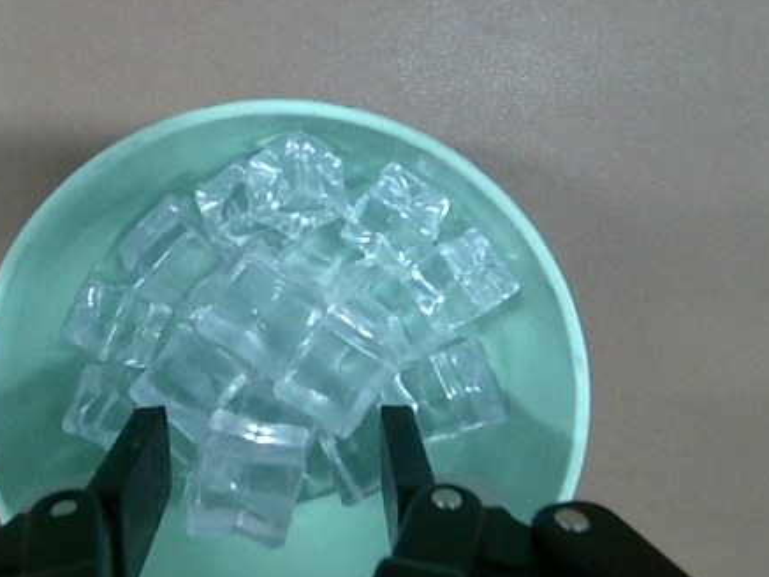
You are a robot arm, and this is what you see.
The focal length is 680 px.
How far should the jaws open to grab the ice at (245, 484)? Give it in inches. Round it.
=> I'd estimate 1 in.
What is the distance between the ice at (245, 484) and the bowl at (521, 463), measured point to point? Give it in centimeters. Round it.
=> Looks like 6 cm.
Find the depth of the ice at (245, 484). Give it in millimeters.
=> Estimated at 158 mm.
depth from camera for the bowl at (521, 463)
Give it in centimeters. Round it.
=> I'd estimate 15 cm.
